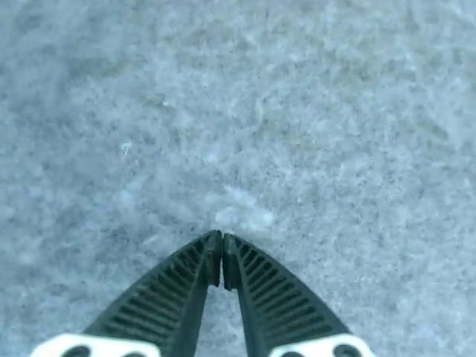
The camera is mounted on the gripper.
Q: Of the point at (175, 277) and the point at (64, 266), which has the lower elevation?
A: It's the point at (64, 266).
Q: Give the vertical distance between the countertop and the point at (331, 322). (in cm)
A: It's 5.0 centimeters up.
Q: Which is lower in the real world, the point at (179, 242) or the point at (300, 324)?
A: The point at (179, 242) is lower.
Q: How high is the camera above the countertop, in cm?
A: It's 13.9 centimeters up.
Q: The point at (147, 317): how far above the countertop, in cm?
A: Its height is 5.1 centimeters.
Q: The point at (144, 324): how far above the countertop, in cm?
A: It's 5.4 centimeters up.
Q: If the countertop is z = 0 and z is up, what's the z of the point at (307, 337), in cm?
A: Its height is 5.4 centimeters.
